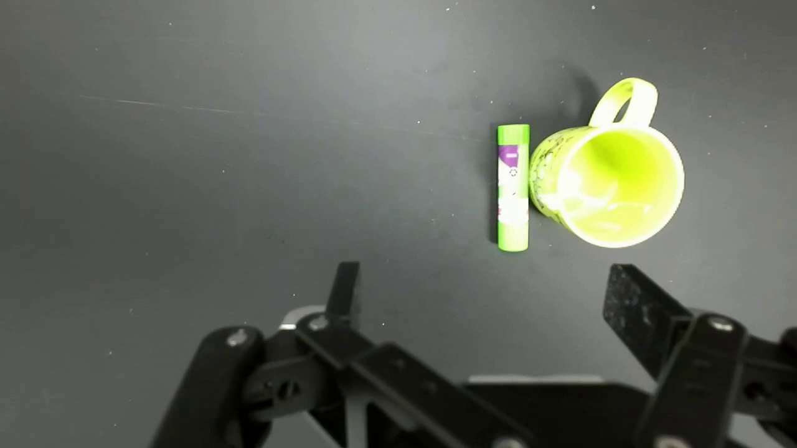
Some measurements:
the marker estimated length (cm): 10.9
the marker aperture needed (cm): 2.5
point-to-point distance the mug at pixel 607,167–the marker at pixel 513,132 (cm): 9.0
